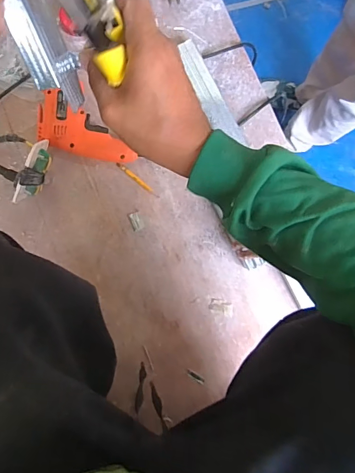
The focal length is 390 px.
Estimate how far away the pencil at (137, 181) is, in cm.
73.1
